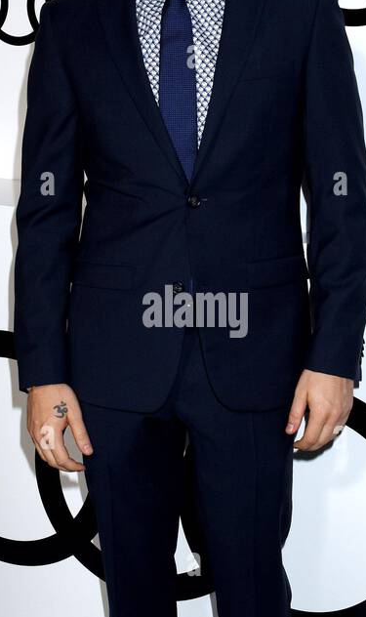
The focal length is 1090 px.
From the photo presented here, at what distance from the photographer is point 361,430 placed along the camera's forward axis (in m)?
2.18

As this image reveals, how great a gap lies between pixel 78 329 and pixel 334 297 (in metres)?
0.44

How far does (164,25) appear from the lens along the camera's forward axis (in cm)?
181

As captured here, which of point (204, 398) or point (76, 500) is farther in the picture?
point (76, 500)

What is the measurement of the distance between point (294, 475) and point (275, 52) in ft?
3.05

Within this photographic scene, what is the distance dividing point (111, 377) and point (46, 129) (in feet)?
1.42

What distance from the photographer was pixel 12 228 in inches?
96.1

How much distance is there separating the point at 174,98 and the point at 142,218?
20 centimetres

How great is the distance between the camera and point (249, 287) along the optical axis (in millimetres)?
1783

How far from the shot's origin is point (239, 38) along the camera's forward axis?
176cm

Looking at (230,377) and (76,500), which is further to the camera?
(76,500)

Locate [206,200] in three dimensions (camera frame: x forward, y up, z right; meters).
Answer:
(1.75, 0.17, 0.04)

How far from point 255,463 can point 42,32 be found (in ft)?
2.70

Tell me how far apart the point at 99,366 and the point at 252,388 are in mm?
261

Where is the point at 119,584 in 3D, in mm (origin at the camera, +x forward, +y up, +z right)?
(1968, -505, -116)

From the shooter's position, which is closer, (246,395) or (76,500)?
(246,395)

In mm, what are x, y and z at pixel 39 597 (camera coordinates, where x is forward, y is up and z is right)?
(2567, -691, -343)

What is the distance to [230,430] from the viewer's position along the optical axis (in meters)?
1.80

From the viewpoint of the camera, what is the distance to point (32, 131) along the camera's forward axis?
187 centimetres

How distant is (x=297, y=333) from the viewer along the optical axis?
184 cm

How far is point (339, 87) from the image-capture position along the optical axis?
5.81 feet
